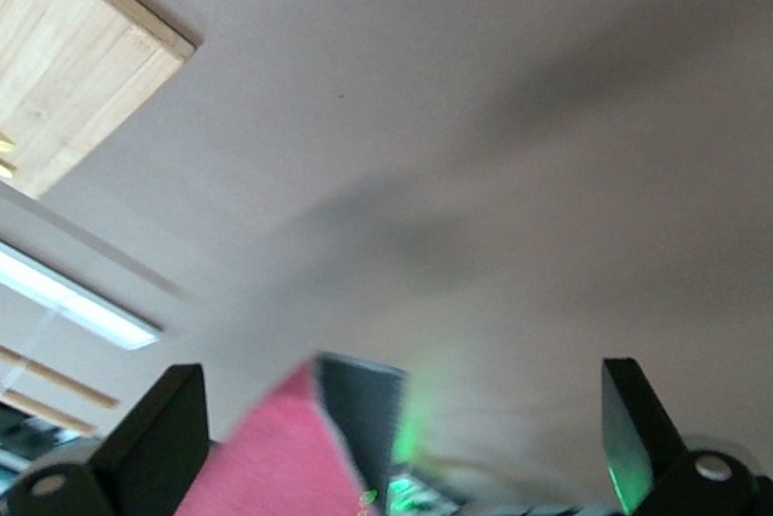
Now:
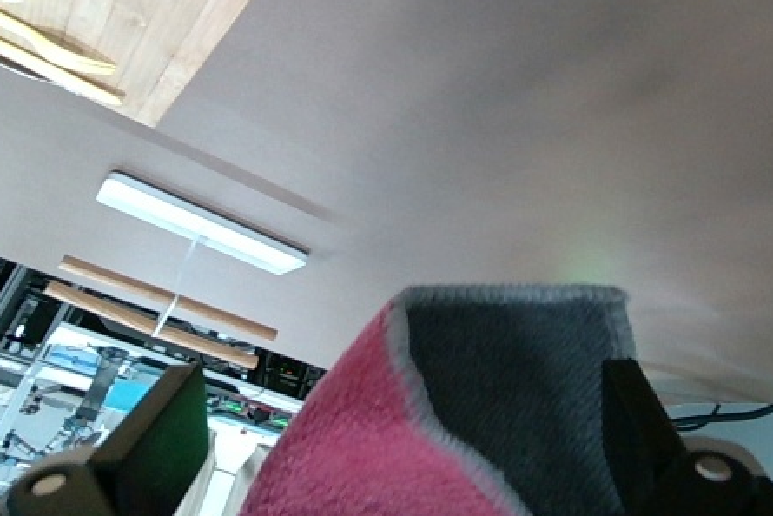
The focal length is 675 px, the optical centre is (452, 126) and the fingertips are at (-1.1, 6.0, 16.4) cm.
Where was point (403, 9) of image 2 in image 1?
[251, 134]
